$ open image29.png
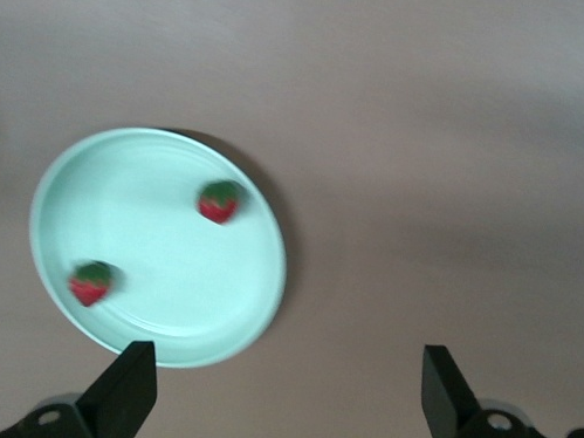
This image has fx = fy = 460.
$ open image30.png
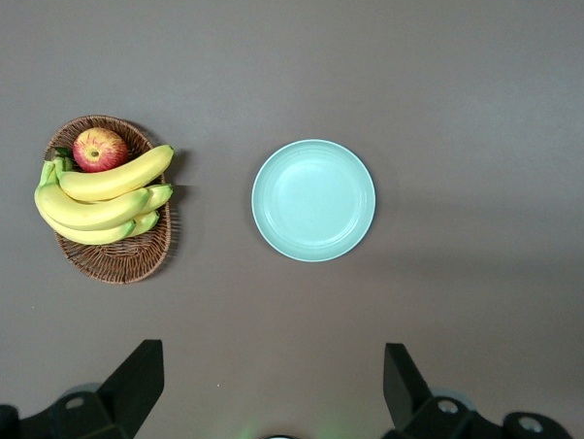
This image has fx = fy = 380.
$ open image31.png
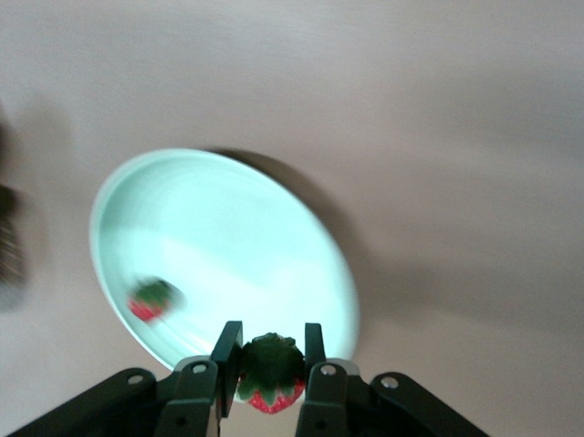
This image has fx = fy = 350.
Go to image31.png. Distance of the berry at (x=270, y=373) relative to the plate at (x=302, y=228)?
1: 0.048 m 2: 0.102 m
2
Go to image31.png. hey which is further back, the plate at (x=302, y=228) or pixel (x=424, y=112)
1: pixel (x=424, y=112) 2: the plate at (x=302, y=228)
2
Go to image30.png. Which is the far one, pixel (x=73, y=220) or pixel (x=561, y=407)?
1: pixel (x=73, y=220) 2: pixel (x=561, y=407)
2
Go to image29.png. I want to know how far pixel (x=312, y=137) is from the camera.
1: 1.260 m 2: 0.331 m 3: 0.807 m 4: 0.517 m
2
